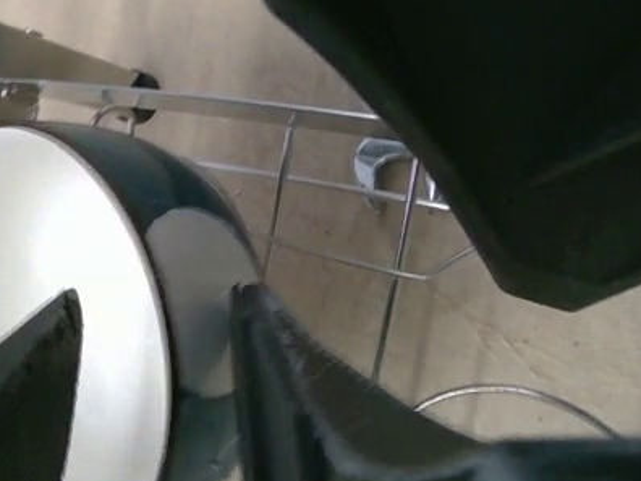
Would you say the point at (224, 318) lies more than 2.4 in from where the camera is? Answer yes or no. Yes
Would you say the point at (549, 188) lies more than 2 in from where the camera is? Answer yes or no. Yes
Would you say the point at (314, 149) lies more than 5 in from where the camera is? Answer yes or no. Yes
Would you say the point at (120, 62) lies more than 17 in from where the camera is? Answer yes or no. No
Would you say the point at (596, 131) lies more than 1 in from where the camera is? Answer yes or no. Yes
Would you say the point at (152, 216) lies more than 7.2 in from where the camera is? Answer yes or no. No
